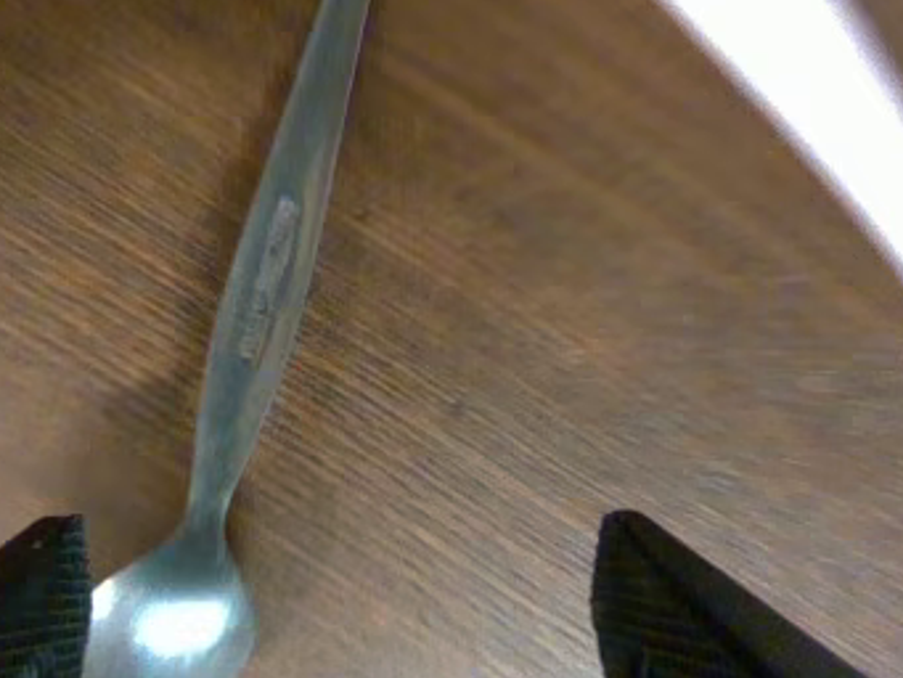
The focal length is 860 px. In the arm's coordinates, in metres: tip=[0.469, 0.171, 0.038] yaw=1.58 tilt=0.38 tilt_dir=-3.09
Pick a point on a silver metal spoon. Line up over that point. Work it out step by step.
Silver metal spoon: at (170, 642)
Going straight down, the gripper lands at: (346, 441)
Gap right in the picture ~ -0.028 m
Gap up in the picture ~ -0.034 m
Picture right, in the arm's axes = (cos(yaw), sin(yaw)) = (cos(1.58), sin(1.58)) = (-0.009, 1.000)
Picture up, in the arm's axes = (-sin(yaw), cos(yaw)) = (-1.000, -0.009)
Move = gap right * picture right + gap up * picture up = -0.028 * (-0.009, 1.000) + (-0.034) * (-1.000, -0.009) = (0.034, -0.028) m
Goal = tip + move = (0.469, 0.171) + (0.034, -0.028) = (0.503, 0.143) m
Length of the move = sqrt(0.034**2 + (-0.028)**2) = 0.044 m
Lined up to begin with (within 0.02 m)? 0.044 >= 0.02, so no
